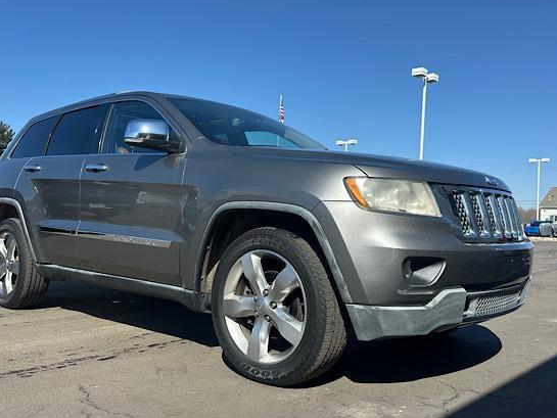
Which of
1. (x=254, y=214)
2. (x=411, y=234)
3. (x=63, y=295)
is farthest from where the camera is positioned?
(x=63, y=295)

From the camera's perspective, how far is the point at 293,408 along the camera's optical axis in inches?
118

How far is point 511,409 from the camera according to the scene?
311cm

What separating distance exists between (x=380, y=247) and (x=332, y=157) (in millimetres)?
641

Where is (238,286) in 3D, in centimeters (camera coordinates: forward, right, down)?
(352, -25, 48)

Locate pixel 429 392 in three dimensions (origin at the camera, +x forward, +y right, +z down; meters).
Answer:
(3.33, 0.87, 1.06)

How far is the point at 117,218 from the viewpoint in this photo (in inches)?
163

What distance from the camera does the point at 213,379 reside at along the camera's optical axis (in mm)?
3441

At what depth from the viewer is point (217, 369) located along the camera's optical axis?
3.64m

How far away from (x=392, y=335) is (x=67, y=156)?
10.5 ft

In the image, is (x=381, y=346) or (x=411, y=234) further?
(x=381, y=346)

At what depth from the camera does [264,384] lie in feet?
11.0

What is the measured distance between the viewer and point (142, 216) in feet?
13.0

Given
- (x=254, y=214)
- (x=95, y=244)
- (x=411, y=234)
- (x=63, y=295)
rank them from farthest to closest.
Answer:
(x=63, y=295)
(x=95, y=244)
(x=254, y=214)
(x=411, y=234)

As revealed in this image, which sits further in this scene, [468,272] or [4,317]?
[4,317]

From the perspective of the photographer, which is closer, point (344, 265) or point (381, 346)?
point (344, 265)

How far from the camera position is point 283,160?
3.37m

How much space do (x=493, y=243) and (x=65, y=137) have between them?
366 centimetres

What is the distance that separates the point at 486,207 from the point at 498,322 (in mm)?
2499

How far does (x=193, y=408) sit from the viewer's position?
2959mm

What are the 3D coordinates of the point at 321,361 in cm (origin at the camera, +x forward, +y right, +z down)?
(308, 23, 82)

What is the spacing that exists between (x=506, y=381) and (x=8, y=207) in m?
4.61

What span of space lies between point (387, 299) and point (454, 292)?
1.25 feet
